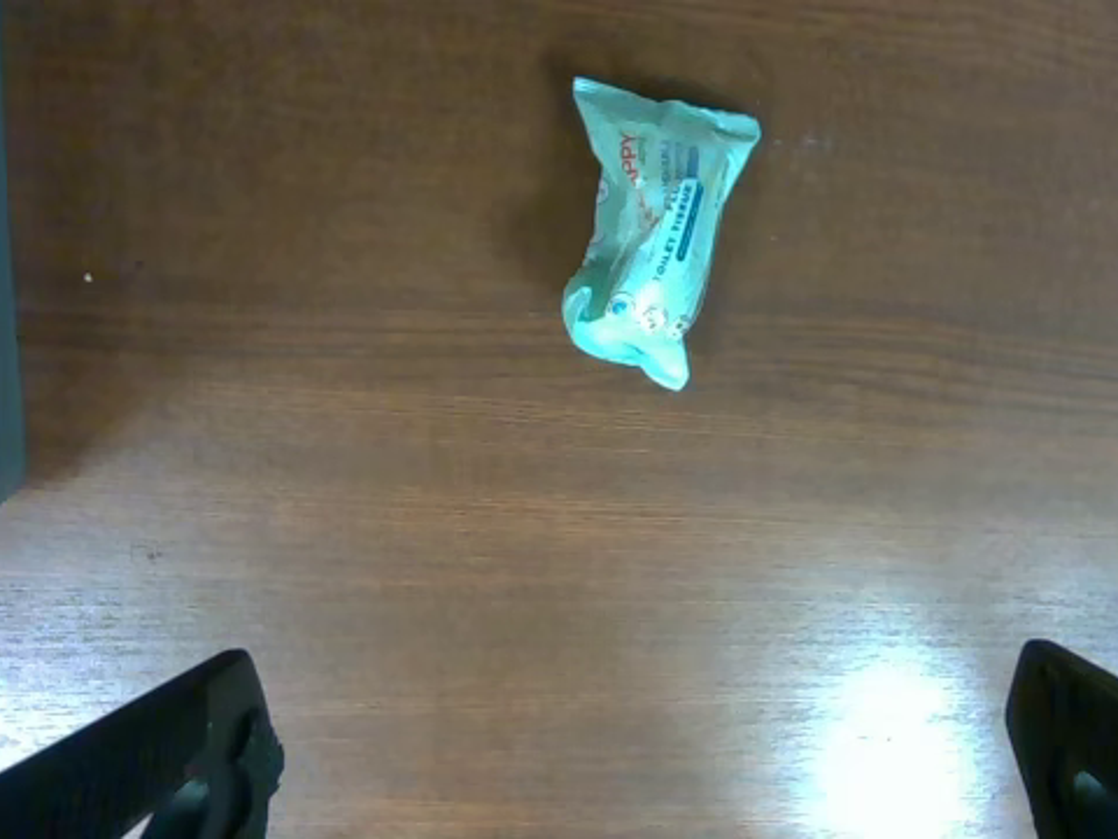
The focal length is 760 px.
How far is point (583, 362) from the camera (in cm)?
36.3
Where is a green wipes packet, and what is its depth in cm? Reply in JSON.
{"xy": [674, 147], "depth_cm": 31.2}
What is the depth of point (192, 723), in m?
0.080
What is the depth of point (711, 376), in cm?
37.2
